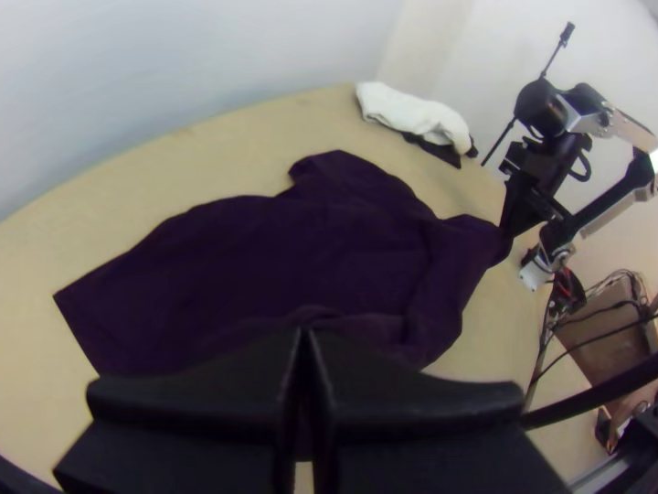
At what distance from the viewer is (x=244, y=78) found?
2.044 ft

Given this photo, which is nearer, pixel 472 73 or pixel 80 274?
pixel 80 274

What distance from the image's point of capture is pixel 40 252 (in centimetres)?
29.7

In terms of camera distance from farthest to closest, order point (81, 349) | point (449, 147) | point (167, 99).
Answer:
point (449, 147) > point (167, 99) > point (81, 349)

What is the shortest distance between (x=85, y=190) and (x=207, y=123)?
27.5cm

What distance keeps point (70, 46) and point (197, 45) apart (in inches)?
9.77

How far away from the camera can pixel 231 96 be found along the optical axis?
630 mm

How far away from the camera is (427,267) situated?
466 mm

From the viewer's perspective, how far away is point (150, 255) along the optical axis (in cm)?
34.3

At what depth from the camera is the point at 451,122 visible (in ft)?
2.439

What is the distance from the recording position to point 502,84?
1.578 metres

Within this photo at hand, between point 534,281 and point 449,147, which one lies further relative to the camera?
point 449,147

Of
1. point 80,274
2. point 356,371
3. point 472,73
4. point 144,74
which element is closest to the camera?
point 356,371

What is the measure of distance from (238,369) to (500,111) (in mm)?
2189

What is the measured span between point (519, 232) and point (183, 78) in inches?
25.20

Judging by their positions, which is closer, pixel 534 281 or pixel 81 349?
pixel 81 349

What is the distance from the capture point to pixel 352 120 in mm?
713

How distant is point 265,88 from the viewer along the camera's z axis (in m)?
0.700

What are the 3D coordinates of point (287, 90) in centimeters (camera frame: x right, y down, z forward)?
(-10.6, -42.6, 77.7)

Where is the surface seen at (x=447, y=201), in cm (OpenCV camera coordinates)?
(24.8, -9.4, 62.3)

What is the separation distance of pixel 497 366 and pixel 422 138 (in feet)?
1.851

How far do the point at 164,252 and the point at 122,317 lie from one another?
10.0 cm

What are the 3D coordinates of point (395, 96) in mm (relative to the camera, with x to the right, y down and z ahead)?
(182, -399, 763)
